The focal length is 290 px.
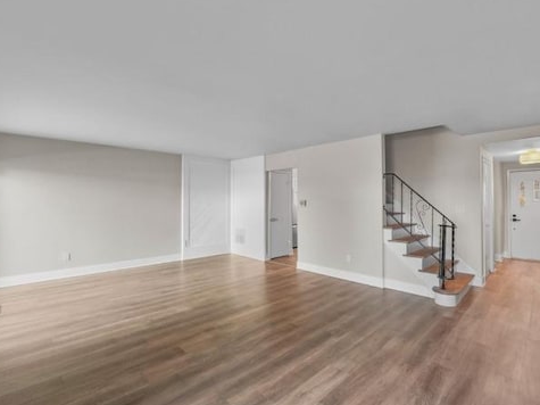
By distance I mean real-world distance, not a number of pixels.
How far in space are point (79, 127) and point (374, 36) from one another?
4.28 m

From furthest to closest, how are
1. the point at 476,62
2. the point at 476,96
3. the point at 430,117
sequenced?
the point at 430,117 > the point at 476,96 > the point at 476,62

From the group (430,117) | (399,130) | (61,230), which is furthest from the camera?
(61,230)

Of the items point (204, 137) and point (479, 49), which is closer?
point (479, 49)

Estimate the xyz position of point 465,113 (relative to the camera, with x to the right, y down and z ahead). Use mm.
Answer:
(2360, -1077, 3417)

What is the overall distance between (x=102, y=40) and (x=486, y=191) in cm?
574

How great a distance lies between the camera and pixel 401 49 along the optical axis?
2044 mm

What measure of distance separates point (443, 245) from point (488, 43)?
107 inches

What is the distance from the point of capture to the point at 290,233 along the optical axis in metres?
7.36

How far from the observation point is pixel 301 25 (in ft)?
5.89

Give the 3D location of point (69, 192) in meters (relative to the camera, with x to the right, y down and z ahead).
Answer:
(-3.58, -0.18, 5.25)

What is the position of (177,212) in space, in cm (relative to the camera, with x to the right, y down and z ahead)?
(-209, 22, 663)

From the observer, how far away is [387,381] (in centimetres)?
213

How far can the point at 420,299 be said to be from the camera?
12.8ft

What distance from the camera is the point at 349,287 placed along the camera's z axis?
14.8ft

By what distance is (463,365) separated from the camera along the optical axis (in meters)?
2.32

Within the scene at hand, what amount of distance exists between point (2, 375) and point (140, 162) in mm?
4413

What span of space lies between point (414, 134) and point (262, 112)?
122 inches

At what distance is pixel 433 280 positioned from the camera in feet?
13.2

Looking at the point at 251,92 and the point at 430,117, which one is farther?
the point at 430,117

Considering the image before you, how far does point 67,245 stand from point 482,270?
6.97m

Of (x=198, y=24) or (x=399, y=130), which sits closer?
(x=198, y=24)

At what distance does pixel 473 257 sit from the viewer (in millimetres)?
4480
